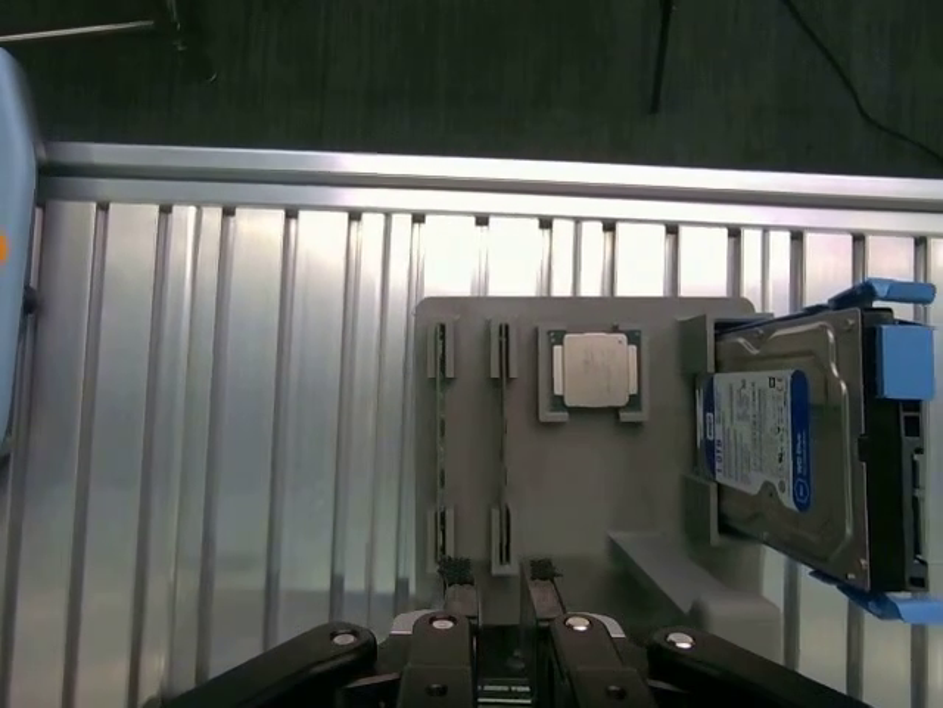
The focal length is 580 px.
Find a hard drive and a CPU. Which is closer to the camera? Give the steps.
Hard drive: at (781, 441), depth ≈ 25.3 cm
CPU: at (593, 369), depth ≈ 33.8 cm
Compare the depths: 25.3 < 33.8
Closer: hard drive
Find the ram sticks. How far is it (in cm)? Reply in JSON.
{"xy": [504, 441], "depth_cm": 34.5}
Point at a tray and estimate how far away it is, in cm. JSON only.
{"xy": [590, 502], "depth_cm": 34.8}
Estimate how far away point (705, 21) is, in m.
1.246
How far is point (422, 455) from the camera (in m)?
0.351
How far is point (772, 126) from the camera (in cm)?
123.0
